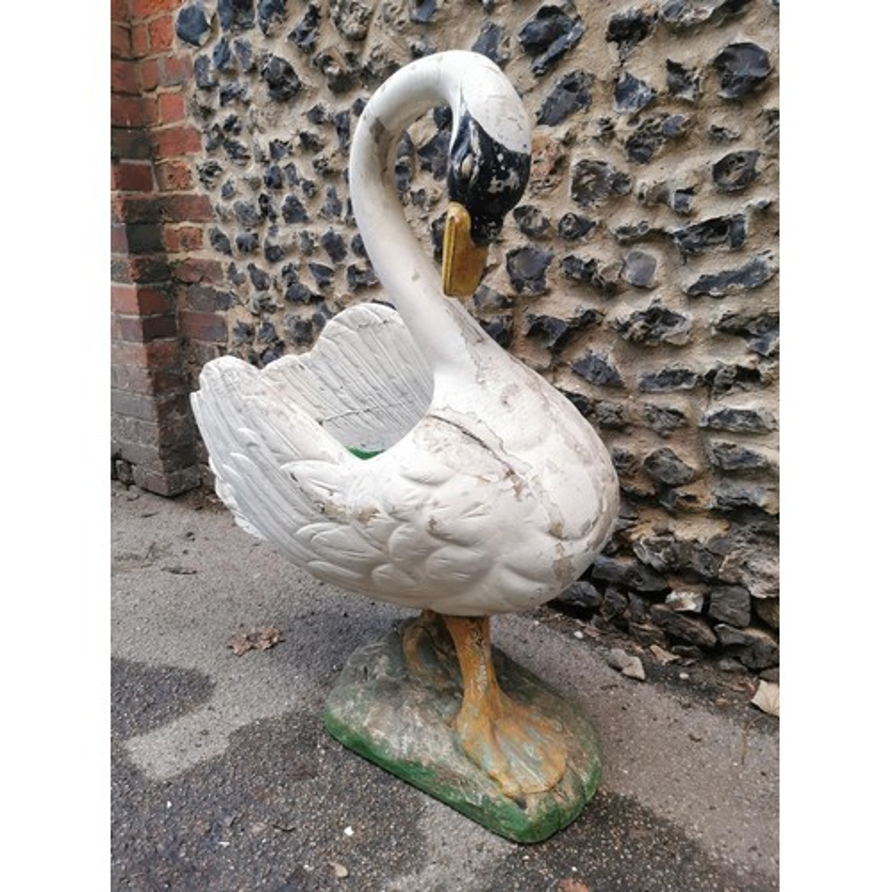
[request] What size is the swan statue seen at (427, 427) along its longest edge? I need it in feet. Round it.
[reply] 3 ft end to end.
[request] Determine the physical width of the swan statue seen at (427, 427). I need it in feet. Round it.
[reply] About 2 ft across.
